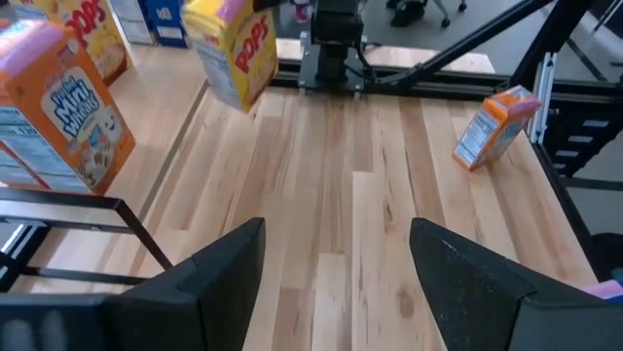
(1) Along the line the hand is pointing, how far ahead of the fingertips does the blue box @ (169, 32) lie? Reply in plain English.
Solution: I'd say 0.367 m.
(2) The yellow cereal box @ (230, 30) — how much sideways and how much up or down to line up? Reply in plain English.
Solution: 0.079 m to the left and 0.081 m up.
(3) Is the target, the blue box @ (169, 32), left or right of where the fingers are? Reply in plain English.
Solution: Left.
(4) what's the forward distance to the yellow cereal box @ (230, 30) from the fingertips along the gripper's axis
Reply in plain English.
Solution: I'd say 0.184 m.
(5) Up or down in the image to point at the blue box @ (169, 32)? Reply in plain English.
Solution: The gripper should go up.
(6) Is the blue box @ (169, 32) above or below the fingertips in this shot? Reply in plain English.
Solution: In the shot, the blue box @ (169, 32) is above the fingertips.
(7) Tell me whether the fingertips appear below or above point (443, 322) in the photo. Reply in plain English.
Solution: In the photo, the fingertips are above point (443, 322).
